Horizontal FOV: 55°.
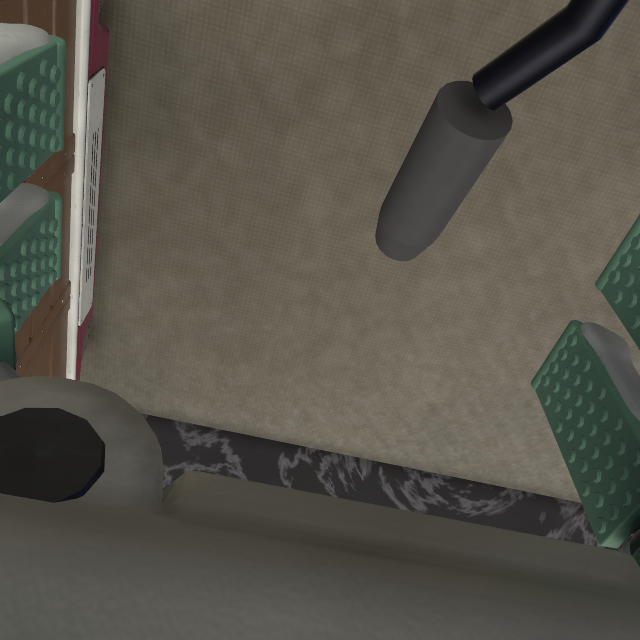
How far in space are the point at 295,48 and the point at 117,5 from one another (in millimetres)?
264

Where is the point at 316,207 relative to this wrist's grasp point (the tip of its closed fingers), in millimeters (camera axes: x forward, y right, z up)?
(943, -10, 181)

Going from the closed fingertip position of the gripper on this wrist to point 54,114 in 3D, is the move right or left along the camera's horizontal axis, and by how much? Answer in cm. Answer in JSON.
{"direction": "left", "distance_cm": 5.1}

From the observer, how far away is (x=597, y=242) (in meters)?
1.097

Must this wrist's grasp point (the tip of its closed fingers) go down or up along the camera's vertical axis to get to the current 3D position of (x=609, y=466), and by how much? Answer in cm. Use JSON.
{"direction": "down", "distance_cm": 4.5}

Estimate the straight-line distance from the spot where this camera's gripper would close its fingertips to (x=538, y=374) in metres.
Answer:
0.060

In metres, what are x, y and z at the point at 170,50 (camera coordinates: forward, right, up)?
(0.922, -0.226, 0.408)

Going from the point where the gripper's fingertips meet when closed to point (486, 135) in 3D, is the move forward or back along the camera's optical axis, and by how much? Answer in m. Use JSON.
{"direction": "forward", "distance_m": 0.134}

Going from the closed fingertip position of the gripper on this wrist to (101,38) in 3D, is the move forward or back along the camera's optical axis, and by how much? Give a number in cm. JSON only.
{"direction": "forward", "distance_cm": 70.7}

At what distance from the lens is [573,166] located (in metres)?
1.014

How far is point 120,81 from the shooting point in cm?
95.1

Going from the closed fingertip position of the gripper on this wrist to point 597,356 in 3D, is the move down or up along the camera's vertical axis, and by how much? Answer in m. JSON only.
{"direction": "down", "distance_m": 0.025}

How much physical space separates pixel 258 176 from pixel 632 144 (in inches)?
24.22

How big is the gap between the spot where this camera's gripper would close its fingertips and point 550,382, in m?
0.060

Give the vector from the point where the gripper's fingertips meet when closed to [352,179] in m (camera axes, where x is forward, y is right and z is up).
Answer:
(0.910, 0.051, 0.222)

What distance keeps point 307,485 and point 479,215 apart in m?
0.692

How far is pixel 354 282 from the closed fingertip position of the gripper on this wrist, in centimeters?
103.8

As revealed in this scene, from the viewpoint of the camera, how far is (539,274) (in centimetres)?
114.1

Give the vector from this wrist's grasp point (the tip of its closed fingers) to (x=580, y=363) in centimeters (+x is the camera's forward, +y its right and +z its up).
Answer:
(0.3, 5.2, -2.6)

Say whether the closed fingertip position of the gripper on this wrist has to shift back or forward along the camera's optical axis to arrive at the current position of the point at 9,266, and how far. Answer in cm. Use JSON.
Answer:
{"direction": "back", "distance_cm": 2.4}
